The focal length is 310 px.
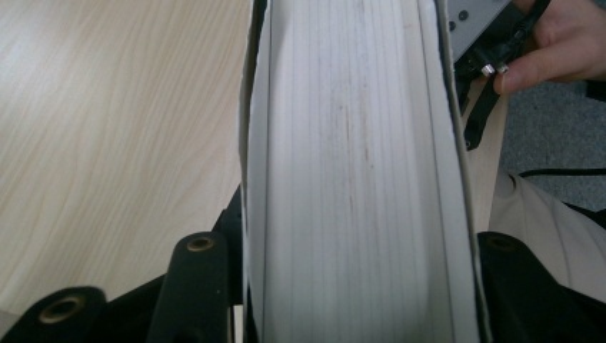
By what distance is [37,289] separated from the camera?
0.825 feet

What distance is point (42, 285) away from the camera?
0.828 ft

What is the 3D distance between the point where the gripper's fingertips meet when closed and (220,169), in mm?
183

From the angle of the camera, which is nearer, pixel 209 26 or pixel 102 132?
pixel 102 132

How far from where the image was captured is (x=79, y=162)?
0.916 ft

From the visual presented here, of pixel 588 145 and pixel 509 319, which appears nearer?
pixel 509 319

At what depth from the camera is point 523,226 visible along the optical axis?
0.300m

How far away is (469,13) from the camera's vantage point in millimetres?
169

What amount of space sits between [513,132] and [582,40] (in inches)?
36.95

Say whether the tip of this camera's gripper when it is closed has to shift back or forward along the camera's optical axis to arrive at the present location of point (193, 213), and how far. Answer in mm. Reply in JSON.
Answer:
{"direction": "forward", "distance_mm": 153}

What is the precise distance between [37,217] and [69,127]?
0.278 ft

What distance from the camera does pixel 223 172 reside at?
0.276 m

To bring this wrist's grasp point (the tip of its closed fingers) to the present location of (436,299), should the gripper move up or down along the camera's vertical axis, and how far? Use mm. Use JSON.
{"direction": "down", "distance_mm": 19}

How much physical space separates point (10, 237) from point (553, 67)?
43.1 cm

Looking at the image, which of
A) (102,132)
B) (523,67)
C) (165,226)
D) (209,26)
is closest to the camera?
(523,67)

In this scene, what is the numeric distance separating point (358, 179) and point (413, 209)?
13 mm

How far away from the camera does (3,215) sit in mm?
268

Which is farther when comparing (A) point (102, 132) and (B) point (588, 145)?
(B) point (588, 145)

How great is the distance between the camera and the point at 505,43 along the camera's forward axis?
19.2 cm

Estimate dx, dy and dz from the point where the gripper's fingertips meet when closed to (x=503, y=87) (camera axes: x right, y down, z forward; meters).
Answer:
(0.119, -0.061, 0.084)

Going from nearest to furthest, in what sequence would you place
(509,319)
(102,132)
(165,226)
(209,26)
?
(509,319) < (165,226) < (102,132) < (209,26)

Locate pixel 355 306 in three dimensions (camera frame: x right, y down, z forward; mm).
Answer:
(11, 28, 64)

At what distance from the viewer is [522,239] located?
0.298 meters

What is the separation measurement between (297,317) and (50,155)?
1.049ft

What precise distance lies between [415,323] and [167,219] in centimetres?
24.6

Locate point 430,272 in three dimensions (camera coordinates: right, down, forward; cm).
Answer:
(2.6, 2.1, 6.4)

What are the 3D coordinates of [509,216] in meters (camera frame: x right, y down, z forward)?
(0.199, 0.043, 0.298)
